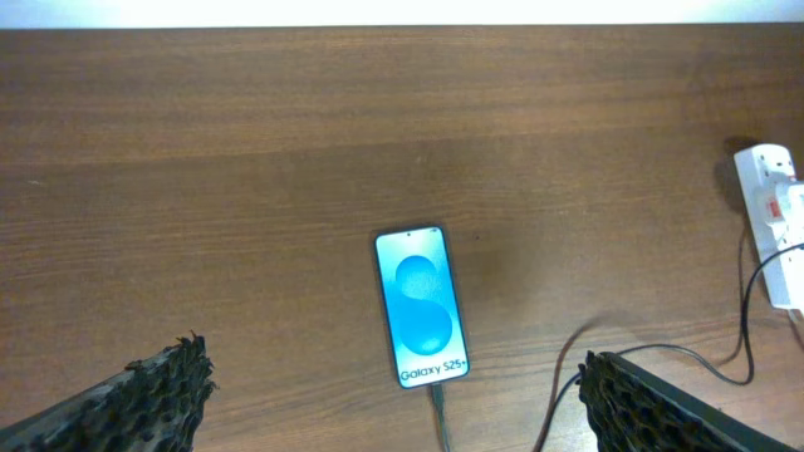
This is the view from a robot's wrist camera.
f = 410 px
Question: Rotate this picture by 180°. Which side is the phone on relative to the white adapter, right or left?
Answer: right

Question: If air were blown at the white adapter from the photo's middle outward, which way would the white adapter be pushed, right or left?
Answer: right

